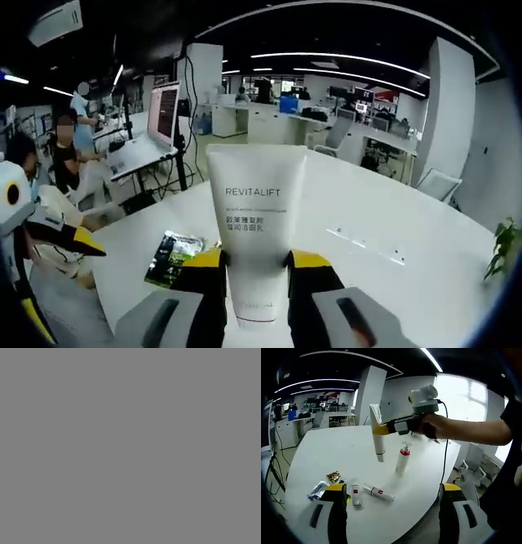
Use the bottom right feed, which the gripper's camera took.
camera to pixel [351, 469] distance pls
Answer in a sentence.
From the viewpoint of this photo, pixel [351, 469] is 37.5 cm away.
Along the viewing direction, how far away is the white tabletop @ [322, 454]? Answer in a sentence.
The white tabletop @ [322, 454] has a depth from the camera of 40.1 cm.
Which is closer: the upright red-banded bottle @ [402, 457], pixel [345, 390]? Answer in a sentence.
The nearer to the camera, of the upright red-banded bottle @ [402, 457] and pixel [345, 390], is the upright red-banded bottle @ [402, 457].
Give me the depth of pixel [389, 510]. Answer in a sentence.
Along the camera's viewing axis, pixel [389, 510] is 23.4 cm out.
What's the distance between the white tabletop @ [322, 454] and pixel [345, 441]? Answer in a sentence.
Between the white tabletop @ [322, 454] and pixel [345, 441], the distance is 24.6 cm.
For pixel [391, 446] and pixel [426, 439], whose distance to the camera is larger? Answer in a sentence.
Looking at pixel [391, 446] and pixel [426, 439], the one further back is pixel [426, 439].
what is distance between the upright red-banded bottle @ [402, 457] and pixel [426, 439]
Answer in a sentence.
The straight-line distance between the upright red-banded bottle @ [402, 457] and pixel [426, 439] is 92.3 cm.
